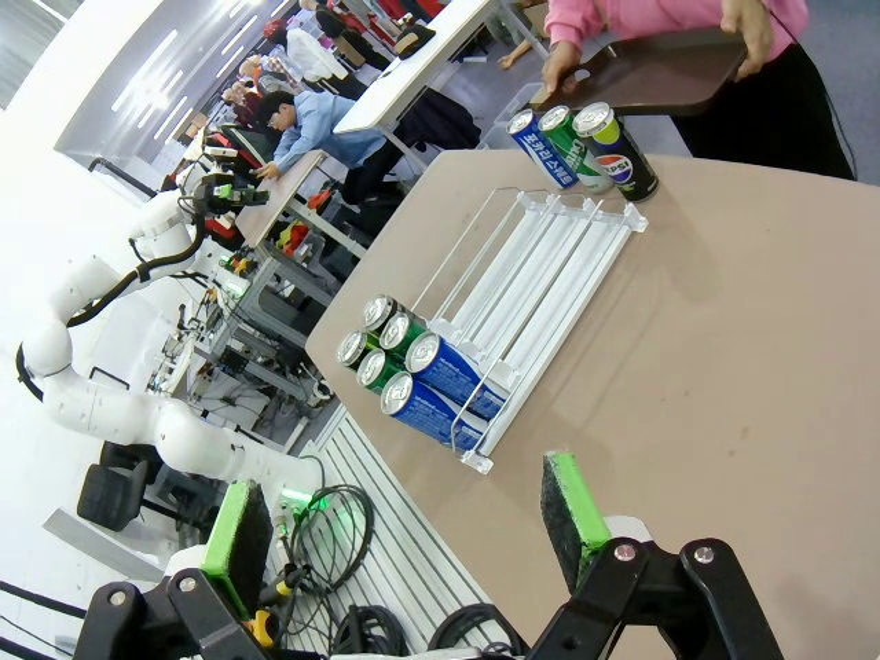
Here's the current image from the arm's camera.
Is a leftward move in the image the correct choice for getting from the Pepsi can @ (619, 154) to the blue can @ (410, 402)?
yes

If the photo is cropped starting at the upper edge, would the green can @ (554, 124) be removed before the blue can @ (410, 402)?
yes

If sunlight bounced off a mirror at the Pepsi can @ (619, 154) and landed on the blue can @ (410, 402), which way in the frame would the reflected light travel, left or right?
left

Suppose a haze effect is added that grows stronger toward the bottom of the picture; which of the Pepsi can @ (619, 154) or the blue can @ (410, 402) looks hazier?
the blue can

